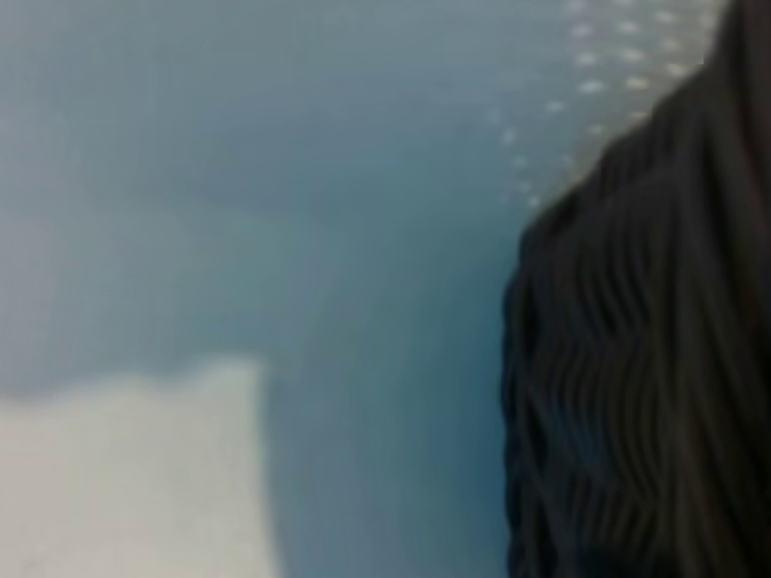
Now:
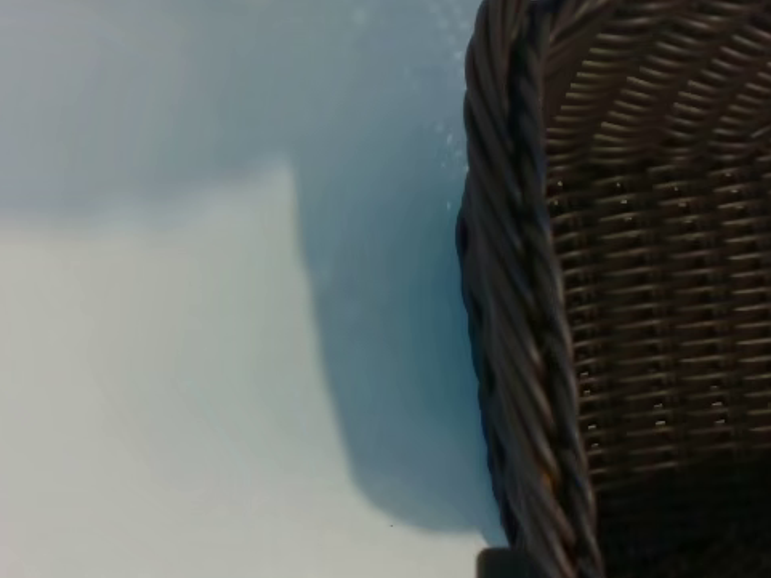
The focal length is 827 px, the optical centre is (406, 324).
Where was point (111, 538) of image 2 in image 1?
out of view
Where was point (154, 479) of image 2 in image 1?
out of view
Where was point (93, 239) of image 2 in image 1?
out of view
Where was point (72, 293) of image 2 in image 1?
out of view
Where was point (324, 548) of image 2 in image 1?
out of view
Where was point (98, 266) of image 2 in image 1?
out of view
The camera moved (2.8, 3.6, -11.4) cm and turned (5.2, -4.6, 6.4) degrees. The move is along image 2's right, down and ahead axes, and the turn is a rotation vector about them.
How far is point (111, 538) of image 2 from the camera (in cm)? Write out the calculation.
Same point in image 1: out of view, so can't triangulate
Estimated depth ≈ 17.7 cm
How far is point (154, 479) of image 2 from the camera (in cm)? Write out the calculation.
Same point in image 1: out of view, so can't triangulate
Estimated depth ≈ 18.0 cm
